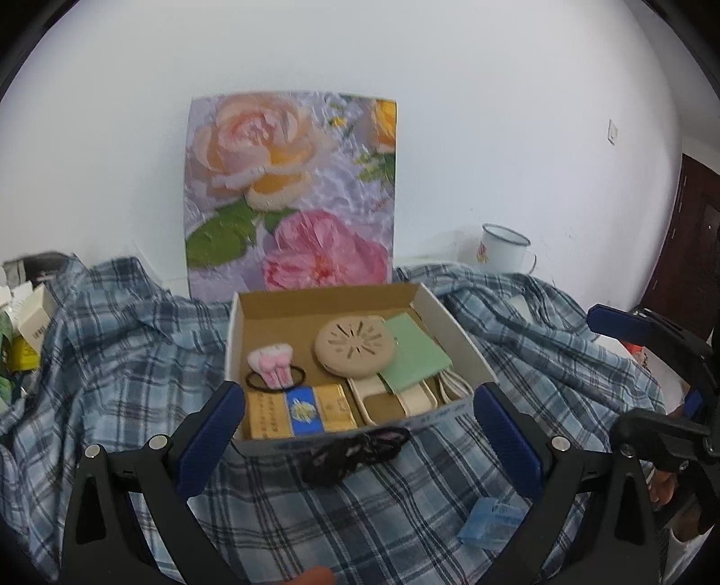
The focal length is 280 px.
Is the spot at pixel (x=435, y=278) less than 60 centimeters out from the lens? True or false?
true
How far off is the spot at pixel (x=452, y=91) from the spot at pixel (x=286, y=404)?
57.8 centimeters
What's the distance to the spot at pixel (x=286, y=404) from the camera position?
21.6 centimeters
